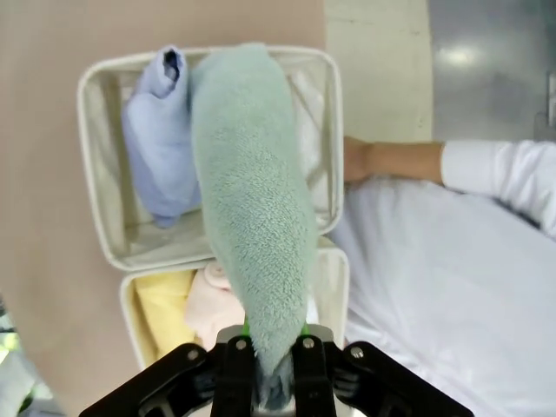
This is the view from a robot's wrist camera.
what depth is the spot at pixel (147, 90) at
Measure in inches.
10.2 inches

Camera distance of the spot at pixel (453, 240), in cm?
35.0 centimeters

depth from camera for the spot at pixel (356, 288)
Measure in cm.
45.0 centimeters

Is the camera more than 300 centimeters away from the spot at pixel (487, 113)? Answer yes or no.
No

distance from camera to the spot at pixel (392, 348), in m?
0.388 meters

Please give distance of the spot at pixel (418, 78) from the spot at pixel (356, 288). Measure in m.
1.446 meters

